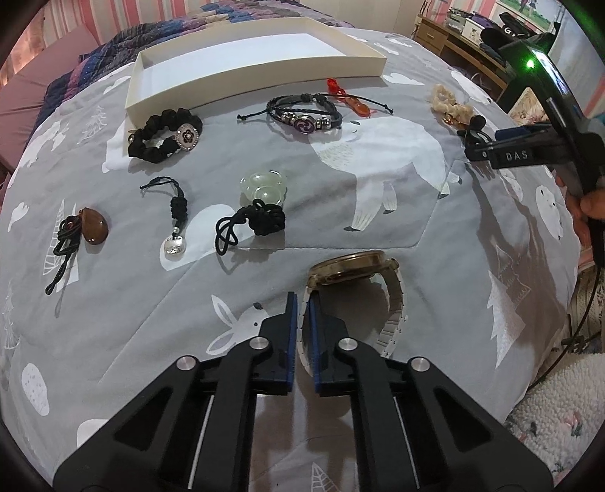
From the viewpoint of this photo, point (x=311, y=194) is 0.16 m away.
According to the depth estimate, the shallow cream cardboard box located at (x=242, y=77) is 0.19 m from the camera.
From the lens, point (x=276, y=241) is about 0.15 m away.
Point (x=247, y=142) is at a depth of 0.18 m.
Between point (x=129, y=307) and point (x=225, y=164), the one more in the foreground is point (x=129, y=307).
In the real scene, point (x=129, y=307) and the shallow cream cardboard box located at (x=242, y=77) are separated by 0.23 m, point to point.
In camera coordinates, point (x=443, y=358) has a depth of 0.12 m.
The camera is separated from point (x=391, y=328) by 0.13 m.
